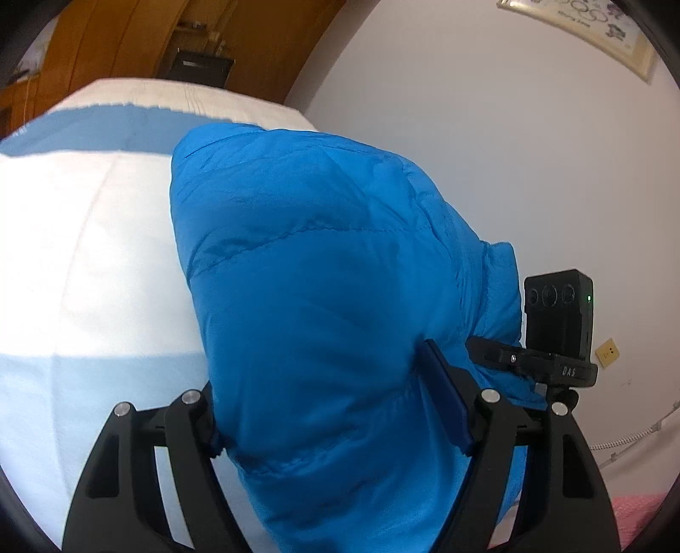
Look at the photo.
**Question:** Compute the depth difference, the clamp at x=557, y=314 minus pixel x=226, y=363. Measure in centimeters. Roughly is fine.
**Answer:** 9 cm

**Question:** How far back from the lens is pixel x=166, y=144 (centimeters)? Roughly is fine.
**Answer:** 33 cm

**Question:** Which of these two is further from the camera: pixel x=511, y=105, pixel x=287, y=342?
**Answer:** pixel x=511, y=105

